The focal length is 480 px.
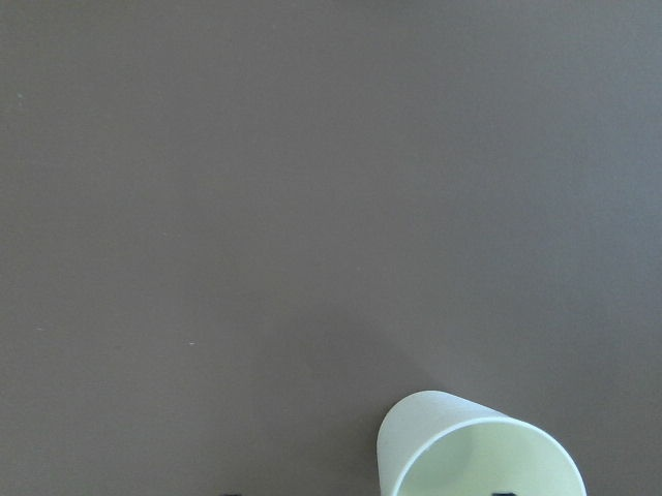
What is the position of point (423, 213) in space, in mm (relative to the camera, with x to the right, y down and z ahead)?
(50, -20, 260)

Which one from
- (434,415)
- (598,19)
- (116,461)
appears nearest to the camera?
(434,415)

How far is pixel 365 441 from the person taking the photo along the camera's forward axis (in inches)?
10.01

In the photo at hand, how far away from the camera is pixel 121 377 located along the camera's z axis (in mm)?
248

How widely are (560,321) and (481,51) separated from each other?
155 mm

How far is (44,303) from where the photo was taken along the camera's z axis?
24.7cm

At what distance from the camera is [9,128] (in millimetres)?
249

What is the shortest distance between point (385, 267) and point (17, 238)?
192 millimetres

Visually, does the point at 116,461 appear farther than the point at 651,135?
No

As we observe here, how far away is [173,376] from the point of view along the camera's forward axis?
25.0cm

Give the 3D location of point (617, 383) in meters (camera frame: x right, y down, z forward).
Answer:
(0.157, 0.074, 0.263)

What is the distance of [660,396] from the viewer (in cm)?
26.4

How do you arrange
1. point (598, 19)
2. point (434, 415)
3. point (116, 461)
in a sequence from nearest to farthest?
1. point (434, 415)
2. point (116, 461)
3. point (598, 19)

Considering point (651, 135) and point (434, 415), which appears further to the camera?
point (651, 135)

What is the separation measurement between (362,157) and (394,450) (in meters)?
0.15

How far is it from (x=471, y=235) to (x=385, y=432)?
0.11 m

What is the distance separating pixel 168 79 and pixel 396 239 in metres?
0.15

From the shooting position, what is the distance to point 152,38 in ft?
0.83

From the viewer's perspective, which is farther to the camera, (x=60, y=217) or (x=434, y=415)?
(x=60, y=217)

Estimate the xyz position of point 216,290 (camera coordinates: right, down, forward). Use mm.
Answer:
(-60, 22, 252)

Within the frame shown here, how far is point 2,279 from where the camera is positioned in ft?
0.81

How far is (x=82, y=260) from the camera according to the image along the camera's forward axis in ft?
0.82

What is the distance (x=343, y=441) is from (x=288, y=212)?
125 mm
